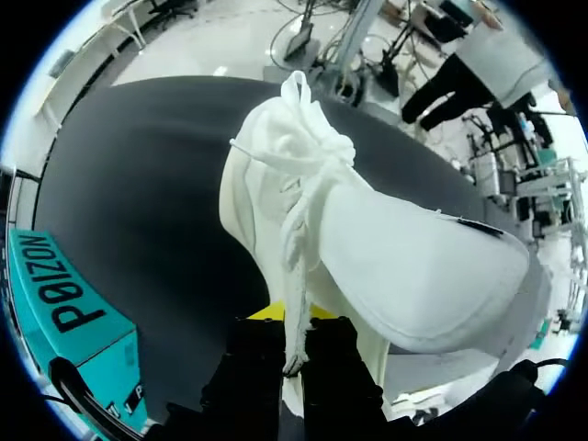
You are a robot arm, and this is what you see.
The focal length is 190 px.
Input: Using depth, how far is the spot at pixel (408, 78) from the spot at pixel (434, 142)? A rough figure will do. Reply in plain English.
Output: Straight-line distance, the spot at pixel (408, 78) to the spot at pixel (434, 142): 0.69 meters.
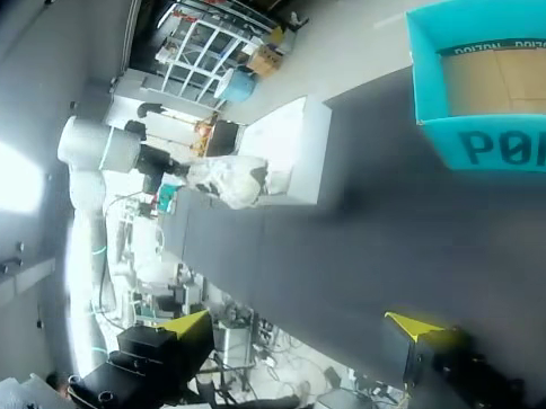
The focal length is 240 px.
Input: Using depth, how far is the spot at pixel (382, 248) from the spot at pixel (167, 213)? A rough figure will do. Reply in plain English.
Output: Straight-line distance, the spot at pixel (382, 248) to the spot at pixel (167, 213): 2.81 meters.
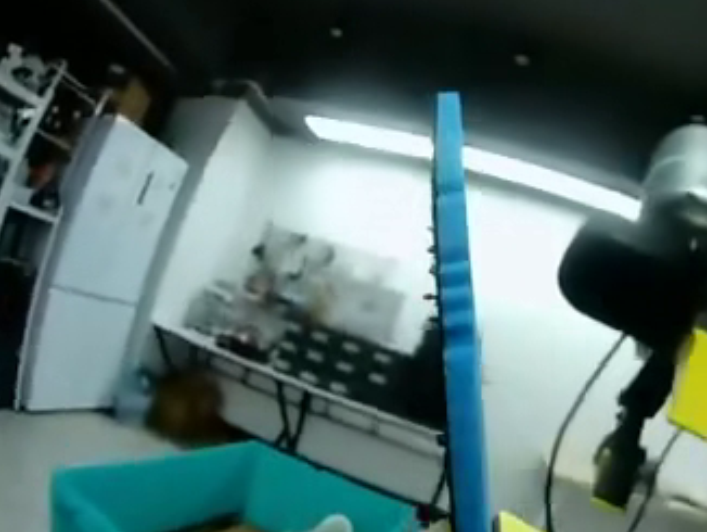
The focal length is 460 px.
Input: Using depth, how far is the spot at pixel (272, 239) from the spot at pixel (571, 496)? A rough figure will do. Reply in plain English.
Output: Straight-line distance, the spot at pixel (272, 239) to the spot at pixel (571, 496): 2.96 meters.
